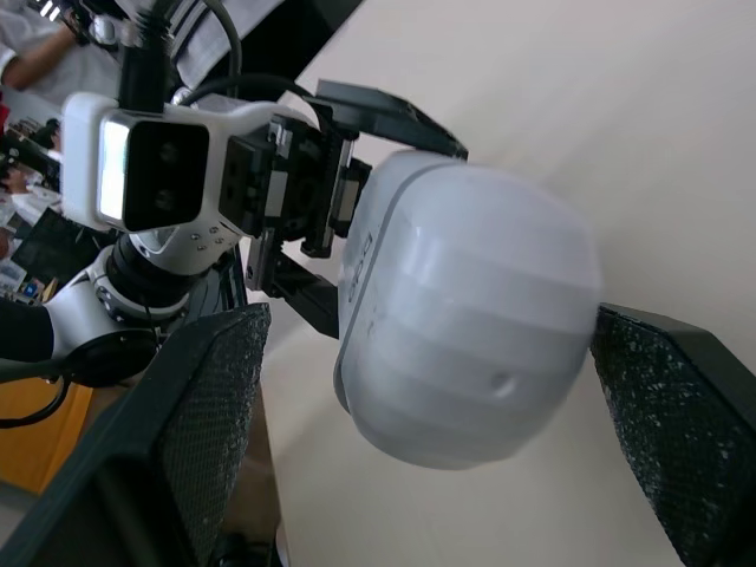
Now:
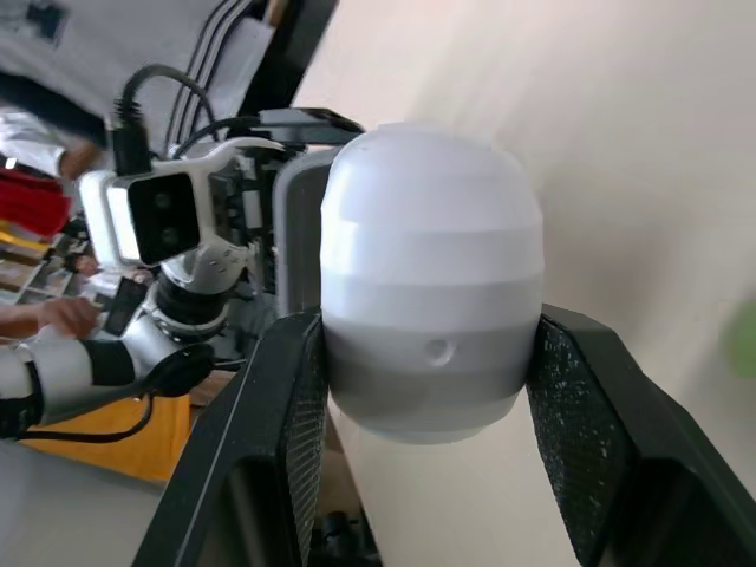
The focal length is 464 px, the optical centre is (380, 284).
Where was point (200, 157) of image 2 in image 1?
[221, 112]
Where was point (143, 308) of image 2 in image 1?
[86, 272]
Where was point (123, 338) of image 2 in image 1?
[48, 304]
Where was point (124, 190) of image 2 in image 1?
[126, 129]
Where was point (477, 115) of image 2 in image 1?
[519, 155]
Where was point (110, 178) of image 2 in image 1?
[108, 108]
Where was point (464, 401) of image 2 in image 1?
moved
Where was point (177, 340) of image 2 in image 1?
[119, 320]
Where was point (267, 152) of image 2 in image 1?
[305, 131]
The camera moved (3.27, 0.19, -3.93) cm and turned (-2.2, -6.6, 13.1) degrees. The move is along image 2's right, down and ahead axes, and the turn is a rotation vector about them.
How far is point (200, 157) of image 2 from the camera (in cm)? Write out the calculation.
Same point in image 1: (221, 112)
Lens distortion: small
Without the rotation = (221, 112) rotated by (2.2, 6.6, -13.1) degrees = (241, 132)
Shift in x = 241 − 200 = 41 px
Pixels from centre = 241 − 380 = -139 px
Depth = (focal length × move right − pixels from centre × move ahead) ÷ shift = (464 × 3.27 − (-139) × (-3.93)) ÷ 41 = (1517.28 − 546.27) ÷ 41 = 971.01 ÷ 41 = 23.7 cm
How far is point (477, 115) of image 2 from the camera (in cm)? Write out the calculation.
Same point in image 1: (519, 155)
Lens distortion: small
Without the rotation = (519, 155) rotated by (2.2, 6.6, -13.1) degrees = (544, 94)
Shift in x = 544 − 477 = 67 px
Pixels from centre = 544 − 380 = 164 px
Depth = (focal length × move right − pixels from centre × move ahead) ÷ shift = (464 × 3.27 − 164 × (-3.93)) ÷ 67 = (1517.28 − (-644.52)) ÷ 67 = 2161.8 ÷ 67 = 32.3 cm
